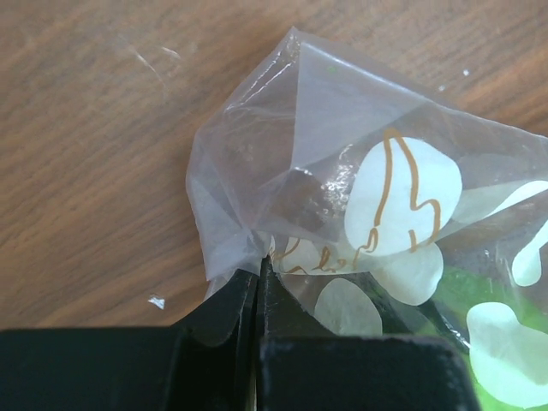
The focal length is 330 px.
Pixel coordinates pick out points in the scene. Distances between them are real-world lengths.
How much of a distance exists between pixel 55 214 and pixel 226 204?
69 millimetres

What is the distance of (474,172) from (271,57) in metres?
0.098

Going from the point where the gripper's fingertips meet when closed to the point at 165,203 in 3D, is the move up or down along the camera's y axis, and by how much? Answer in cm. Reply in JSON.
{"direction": "up", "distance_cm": 2.6}

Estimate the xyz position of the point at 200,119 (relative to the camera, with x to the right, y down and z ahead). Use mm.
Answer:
(-29, -32, 121)

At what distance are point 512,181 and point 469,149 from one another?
27 millimetres

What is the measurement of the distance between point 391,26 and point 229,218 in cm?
9.3

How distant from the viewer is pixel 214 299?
0.310 feet

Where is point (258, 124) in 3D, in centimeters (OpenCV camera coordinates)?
(-0.8, -3.2, 12.8)

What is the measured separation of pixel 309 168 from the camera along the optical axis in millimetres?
136

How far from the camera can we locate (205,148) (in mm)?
127

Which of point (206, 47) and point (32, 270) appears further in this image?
point (32, 270)

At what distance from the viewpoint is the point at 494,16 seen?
0.371 ft

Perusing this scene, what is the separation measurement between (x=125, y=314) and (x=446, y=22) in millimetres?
181

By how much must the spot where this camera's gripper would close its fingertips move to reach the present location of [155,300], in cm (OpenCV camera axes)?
(-5.1, 1.9, 0.9)

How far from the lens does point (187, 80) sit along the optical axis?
11.5 cm

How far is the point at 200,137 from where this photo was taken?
125 mm

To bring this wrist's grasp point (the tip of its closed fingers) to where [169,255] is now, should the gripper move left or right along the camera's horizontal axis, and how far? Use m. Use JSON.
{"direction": "left", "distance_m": 0.040}

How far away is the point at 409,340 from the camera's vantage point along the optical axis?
0.034 m

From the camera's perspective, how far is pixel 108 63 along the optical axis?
111 millimetres

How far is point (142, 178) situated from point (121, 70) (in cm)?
3.9

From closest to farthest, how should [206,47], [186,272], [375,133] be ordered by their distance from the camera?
1. [206,47]
2. [375,133]
3. [186,272]

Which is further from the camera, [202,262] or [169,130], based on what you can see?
[202,262]

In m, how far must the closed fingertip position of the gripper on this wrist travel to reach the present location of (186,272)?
0.035

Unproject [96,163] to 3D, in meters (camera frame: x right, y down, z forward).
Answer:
(-0.070, -0.017, 0.126)

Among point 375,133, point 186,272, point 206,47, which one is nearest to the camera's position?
point 206,47

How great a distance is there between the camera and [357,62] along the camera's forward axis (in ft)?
0.390

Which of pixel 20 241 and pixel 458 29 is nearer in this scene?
pixel 458 29
